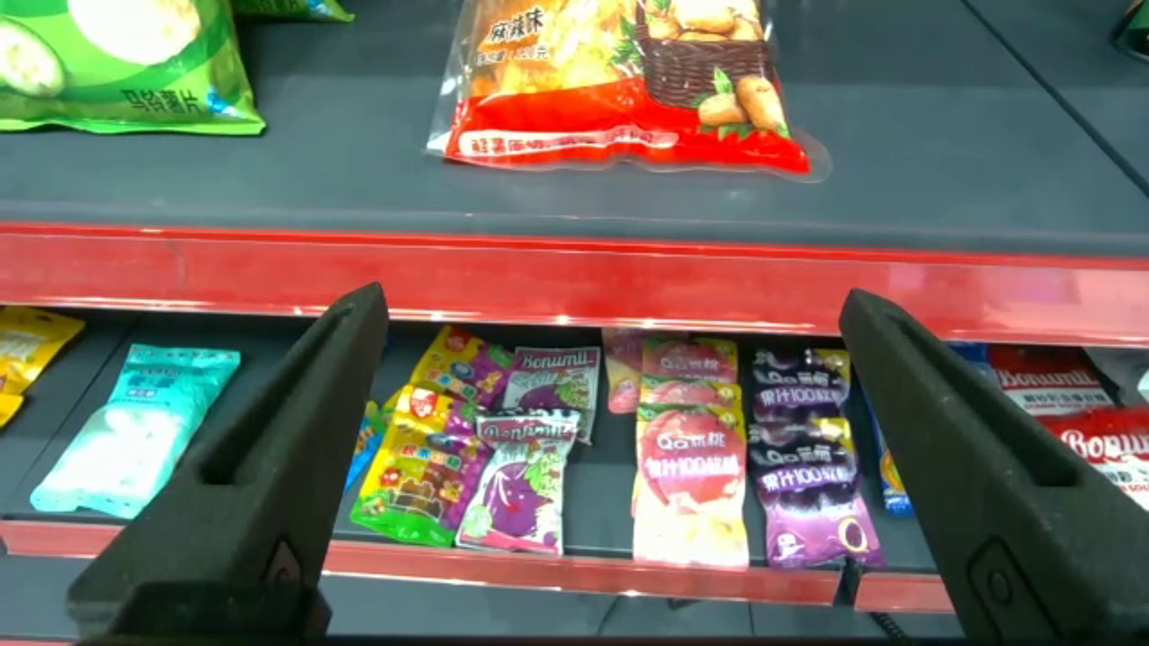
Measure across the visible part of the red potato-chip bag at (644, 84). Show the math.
Physical span ≈ 16.4 cm
Endpoints: (446, 77), (780, 89)
Span in the image = √((780 − 446)² + (89 − 77)²) = 334 px
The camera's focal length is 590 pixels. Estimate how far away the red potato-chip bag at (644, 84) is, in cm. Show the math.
Depth = focal length × physical span / span in the image = 590 × 16.4 / 334 = 29.0 cm
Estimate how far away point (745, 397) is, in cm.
68.4
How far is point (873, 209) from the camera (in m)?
0.27
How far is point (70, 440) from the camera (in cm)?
67.3
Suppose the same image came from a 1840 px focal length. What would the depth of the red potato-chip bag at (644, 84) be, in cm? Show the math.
Depth = focal length × physical span / span in the image = 1840 × 16.4 / 334 = 90.3 cm
